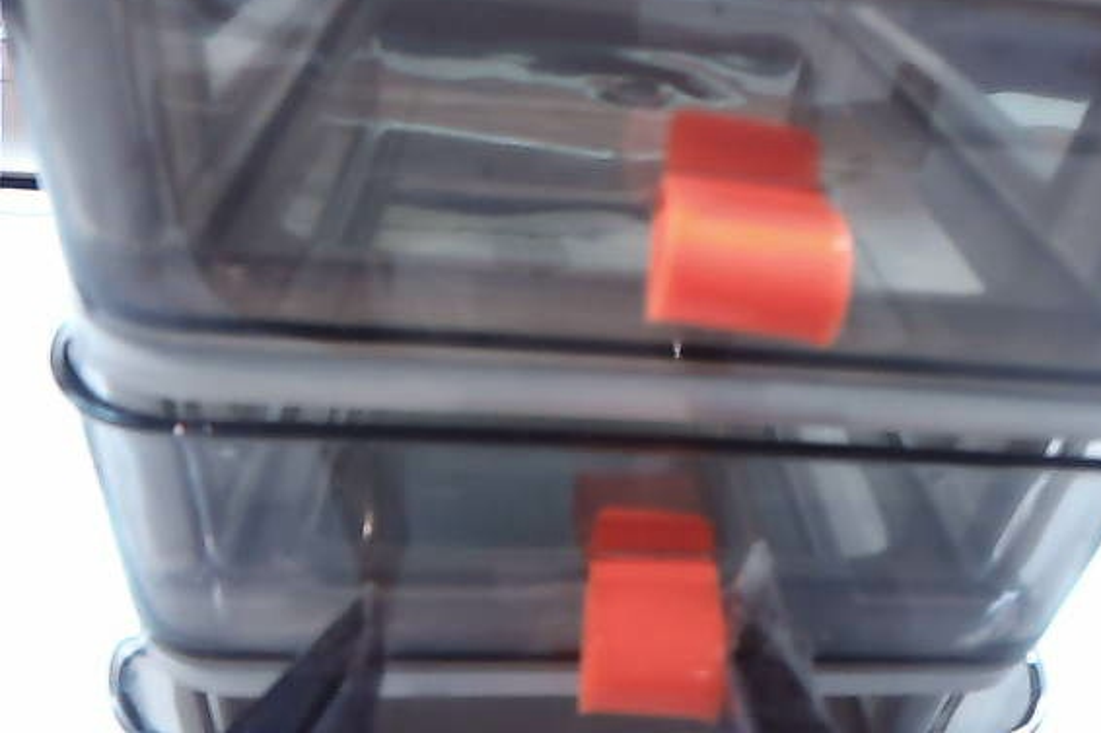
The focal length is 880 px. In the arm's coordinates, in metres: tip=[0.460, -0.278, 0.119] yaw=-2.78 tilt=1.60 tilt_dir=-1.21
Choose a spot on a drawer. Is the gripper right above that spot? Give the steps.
Drawer: pixel (623, 568)
Going straight down, the gripper lands: below the picture
Gap right in the picture ~ 0.008 m
Gap up in the picture ~ 0.015 m
Picture right, in the arm's axes = (cos(yaw), sin(yaw)) = (cos(-2.78), sin(-2.78)) = (-0.935, -0.354)
Picture up, in the arm's axes = (-sin(yaw), cos(yaw)) = (0.354, -0.935)
Move = gap right * picture right + gap up * picture up = 0.008 * (-0.935, -0.354) + 0.015 * (0.354, -0.935) = (-0.002, -0.017) m
Goal = tip + move = (0.460, -0.278) + (-0.002, -0.017) = (0.458, -0.295) m
Distance to move = sqrt((-0.002)**2 + (-0.017)**2) = 0.017 m
Lined up (within 0.02 m)? 0.017 < 0.02, so yes
